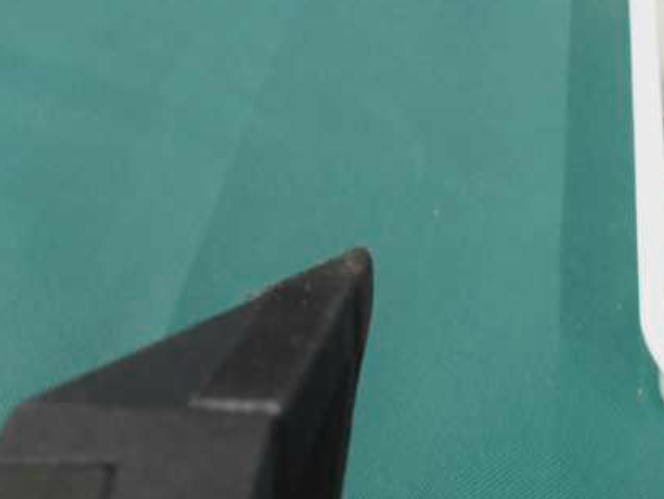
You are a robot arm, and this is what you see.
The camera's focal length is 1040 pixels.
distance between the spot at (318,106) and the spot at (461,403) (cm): 13.2
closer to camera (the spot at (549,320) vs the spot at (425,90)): spot at (549,320)
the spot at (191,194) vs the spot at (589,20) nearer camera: spot at (191,194)
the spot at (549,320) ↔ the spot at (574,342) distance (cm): 1.1
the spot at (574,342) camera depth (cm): 34.5
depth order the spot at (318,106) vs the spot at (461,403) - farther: spot at (318,106)
